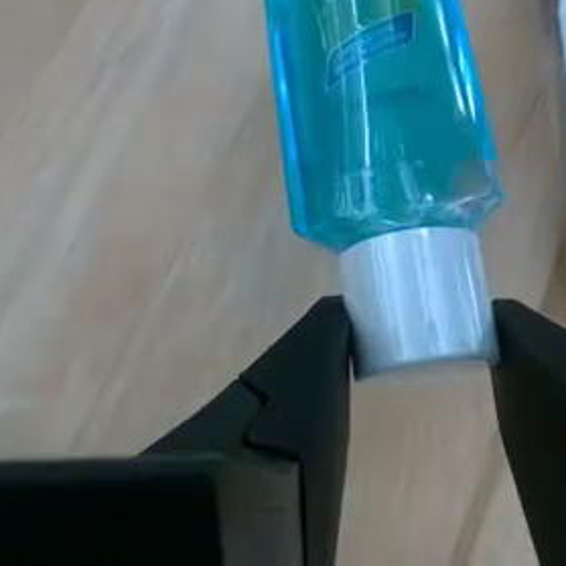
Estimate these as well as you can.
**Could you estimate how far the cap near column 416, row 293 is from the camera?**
Somewhere near 9.4cm.

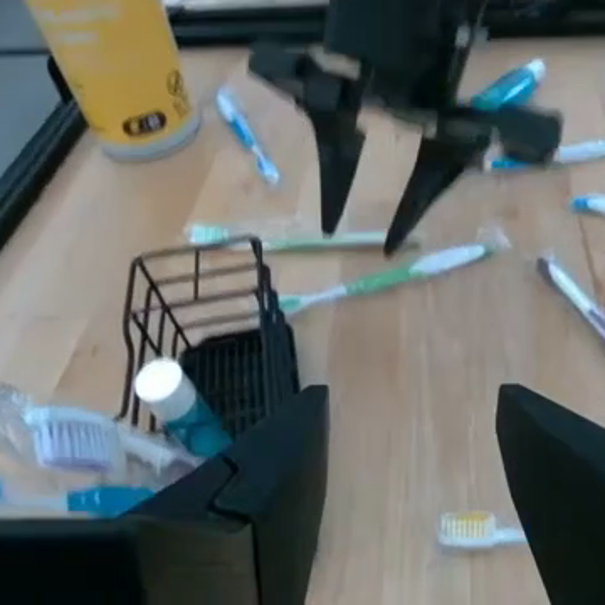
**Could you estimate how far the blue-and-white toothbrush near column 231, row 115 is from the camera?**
Somewhere near 55.4cm.

